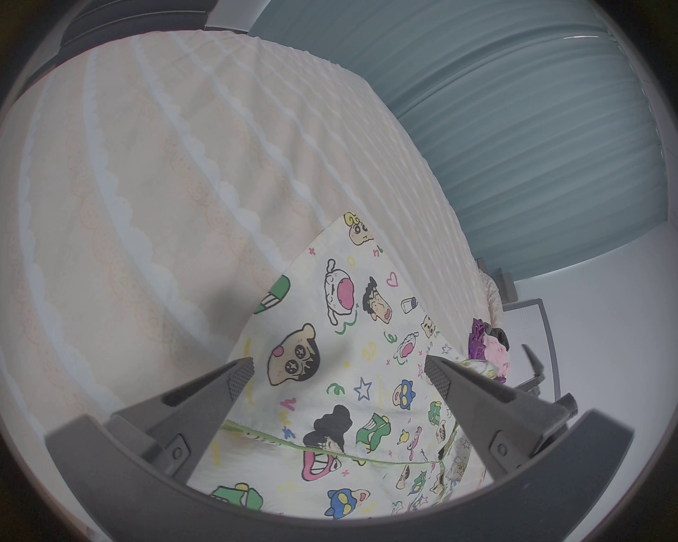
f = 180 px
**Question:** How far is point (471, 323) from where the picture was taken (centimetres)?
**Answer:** 58.7

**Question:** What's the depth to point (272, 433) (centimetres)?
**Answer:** 9.2

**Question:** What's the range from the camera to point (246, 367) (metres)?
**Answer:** 0.085

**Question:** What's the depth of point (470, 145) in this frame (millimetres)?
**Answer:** 905

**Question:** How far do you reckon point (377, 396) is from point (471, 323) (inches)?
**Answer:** 24.7

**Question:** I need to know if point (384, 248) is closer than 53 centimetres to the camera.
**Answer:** yes

